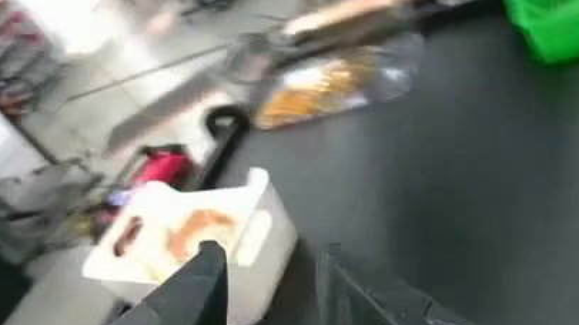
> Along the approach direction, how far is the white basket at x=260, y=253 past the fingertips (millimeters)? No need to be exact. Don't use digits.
two hundred seventy-six millimetres
